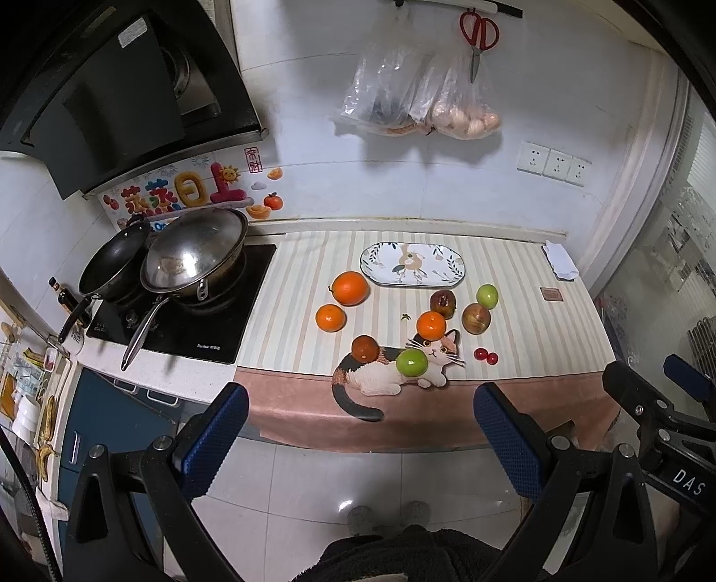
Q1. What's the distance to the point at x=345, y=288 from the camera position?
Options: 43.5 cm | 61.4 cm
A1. 61.4 cm

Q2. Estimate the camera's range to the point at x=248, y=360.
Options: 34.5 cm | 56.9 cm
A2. 56.9 cm

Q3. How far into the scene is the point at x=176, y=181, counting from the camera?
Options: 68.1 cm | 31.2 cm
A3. 68.1 cm

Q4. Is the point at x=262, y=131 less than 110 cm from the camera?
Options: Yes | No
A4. Yes

